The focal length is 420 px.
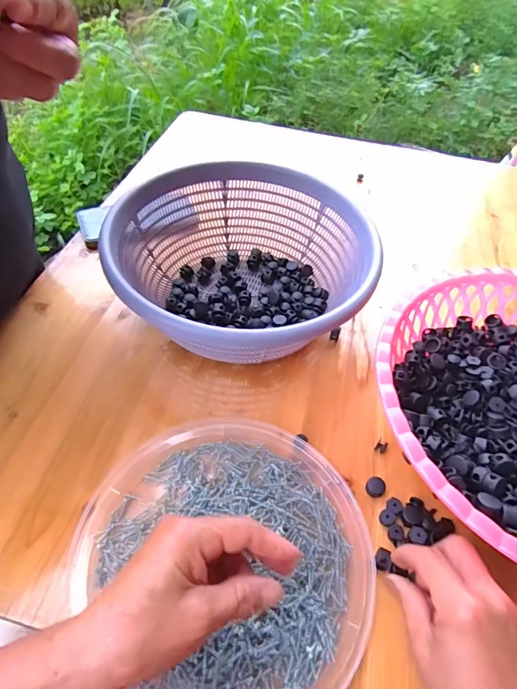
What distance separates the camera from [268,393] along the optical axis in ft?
1.507

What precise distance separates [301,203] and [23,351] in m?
0.377

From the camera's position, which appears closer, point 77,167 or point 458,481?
point 458,481

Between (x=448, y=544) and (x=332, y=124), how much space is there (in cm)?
240.7

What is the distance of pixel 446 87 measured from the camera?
7.547ft

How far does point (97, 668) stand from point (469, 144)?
259.9cm

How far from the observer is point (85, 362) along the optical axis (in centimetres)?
45.9

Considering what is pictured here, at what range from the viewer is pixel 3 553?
344 mm

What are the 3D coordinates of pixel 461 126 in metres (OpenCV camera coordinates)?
(1.051, -1.133, 2.179)

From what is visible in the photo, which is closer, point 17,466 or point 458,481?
point 458,481

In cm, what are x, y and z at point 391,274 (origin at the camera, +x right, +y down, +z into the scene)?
(18.4, -9.7, 58.1)

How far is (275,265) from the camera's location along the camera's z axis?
55.7 centimetres

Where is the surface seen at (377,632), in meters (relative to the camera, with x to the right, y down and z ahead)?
(0.092, 0.224, 0.326)

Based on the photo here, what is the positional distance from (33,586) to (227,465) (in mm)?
179

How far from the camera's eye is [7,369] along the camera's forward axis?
45.1 centimetres

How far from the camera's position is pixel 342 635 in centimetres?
31.2

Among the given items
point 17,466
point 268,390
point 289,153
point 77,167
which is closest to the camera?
point 17,466

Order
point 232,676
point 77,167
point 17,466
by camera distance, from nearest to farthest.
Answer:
point 232,676 → point 17,466 → point 77,167

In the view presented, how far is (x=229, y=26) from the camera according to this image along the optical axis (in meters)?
2.253

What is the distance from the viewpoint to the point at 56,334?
0.481 m

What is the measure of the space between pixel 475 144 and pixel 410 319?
2.235 metres

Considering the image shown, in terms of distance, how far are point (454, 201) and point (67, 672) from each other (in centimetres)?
76.7

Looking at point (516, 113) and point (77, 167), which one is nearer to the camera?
point (77, 167)
